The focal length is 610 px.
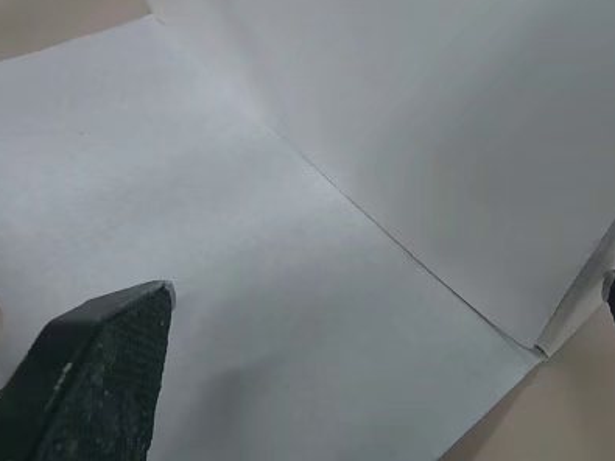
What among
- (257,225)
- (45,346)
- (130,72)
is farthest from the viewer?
(130,72)

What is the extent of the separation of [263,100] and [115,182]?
0.043 meters

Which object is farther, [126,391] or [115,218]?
[115,218]

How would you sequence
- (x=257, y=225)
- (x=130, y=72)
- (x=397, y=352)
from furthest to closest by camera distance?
1. (x=130, y=72)
2. (x=257, y=225)
3. (x=397, y=352)

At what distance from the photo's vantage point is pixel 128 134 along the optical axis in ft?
0.543

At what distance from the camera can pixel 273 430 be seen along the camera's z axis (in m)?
0.118

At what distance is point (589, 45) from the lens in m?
0.072

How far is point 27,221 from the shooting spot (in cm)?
15.1

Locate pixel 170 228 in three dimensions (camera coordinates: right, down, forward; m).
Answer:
(-0.033, -0.001, 0.147)

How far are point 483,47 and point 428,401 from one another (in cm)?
7.0

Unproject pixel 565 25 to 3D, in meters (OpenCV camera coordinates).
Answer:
(0.031, -0.025, 0.073)

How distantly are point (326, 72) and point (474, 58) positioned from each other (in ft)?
0.135

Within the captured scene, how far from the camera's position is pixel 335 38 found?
0.113 meters

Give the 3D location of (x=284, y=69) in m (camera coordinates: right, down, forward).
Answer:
(-0.005, -0.036, 0.136)

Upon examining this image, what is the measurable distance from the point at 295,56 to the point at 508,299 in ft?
0.217

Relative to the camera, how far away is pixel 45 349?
2.74 inches

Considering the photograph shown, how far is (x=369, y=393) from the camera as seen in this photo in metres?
0.122

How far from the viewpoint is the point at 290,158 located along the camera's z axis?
157 mm

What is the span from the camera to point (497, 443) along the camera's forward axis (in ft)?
0.379

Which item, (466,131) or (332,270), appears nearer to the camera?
(466,131)

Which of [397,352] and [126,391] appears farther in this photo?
[397,352]

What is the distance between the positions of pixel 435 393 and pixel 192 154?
3.37 inches

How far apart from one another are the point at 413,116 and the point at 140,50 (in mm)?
109
